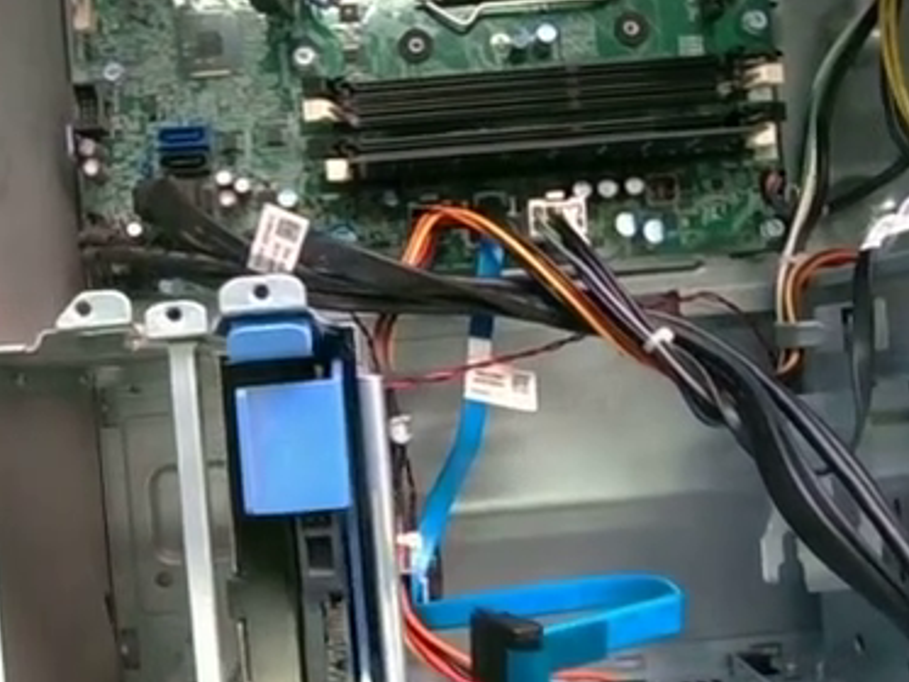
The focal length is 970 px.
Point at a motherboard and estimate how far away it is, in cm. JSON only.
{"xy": [364, 6], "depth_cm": 33.2}
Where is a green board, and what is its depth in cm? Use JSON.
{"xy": [169, 35], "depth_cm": 33.2}
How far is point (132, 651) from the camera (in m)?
0.35
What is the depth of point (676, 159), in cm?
33.2
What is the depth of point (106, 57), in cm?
33.2
